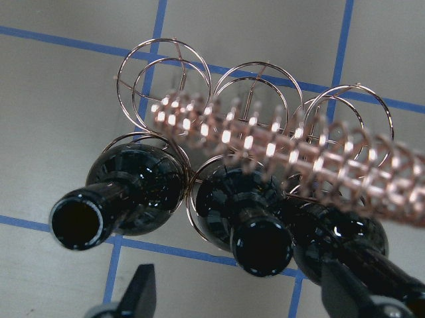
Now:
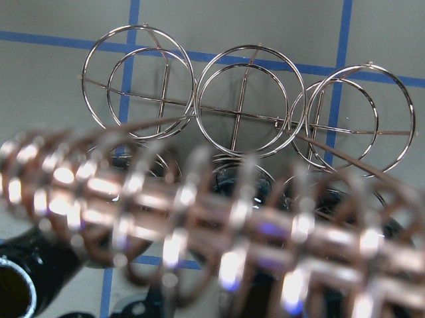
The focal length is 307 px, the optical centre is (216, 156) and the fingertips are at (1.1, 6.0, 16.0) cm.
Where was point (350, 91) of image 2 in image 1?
[342, 107]
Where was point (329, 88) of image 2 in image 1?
[324, 104]
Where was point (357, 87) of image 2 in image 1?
[348, 104]
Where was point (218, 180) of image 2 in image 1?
[227, 169]
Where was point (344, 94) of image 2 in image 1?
[337, 110]
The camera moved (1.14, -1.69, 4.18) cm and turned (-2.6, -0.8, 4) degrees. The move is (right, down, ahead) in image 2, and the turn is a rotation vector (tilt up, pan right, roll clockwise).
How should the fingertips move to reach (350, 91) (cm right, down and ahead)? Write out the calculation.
Match in image 1: (342, 107)
Lens distortion: small
Corrected for the turn = (342, 107) rotated by (2.6, 0.8, -4) degrees = (344, 83)
Disparity in y = 83 - 91 = -8 px, too small to triangulate
Estimated depth ~ 34.4 cm
Right of the camera = (x - centre x) * depth / focal length = (350 - 216) * 34.4 / 307 = 15.0 cm
Down from the camera = (y - centre y) * depth / focal length = (91 - 156) * 34.4 / 307 = -7.3 cm
Offset = (right, down, depth) - fingertips = (15.0, -7.3, 34.4) - (1.1, 6.0, 16.0) = (13.9, -13.3, 18.4) cm
Between the fingers? no
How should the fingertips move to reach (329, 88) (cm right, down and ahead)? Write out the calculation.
Match in image 1: (324, 104)
Lens distortion: small
Corrected for the turn = (324, 104) rotated by (2.6, 0.8, -4) degrees = (325, 82)
Disparity in y = 82 - 88 = -6 px, too small to triangulate
Estimated depth ~ 34.4 cm
Right of the camera = (x - centre x) * depth / focal length = (329 - 216) * 34.4 / 307 = 12.7 cm
Down from the camera = (y - centre y) * depth / focal length = (88 - 156) * 34.4 / 307 = -7.6 cm
Offset = (right, down, depth) - fingertips = (12.7, -7.6, 34.4) - (1.1, 6.0, 16.0) = (11.6, -13.6, 18.4) cm
Between the fingers? no
